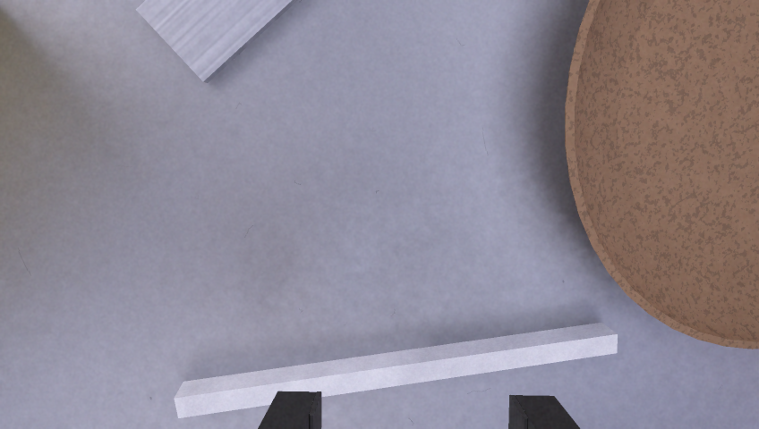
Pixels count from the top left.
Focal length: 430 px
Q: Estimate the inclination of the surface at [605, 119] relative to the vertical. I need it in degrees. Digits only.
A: 69
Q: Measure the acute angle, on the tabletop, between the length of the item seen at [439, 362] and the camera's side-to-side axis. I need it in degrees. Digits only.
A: 5
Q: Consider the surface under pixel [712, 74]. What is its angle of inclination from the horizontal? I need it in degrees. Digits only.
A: 0
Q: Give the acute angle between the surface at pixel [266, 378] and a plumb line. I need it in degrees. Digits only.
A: 0
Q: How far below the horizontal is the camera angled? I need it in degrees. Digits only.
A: 76
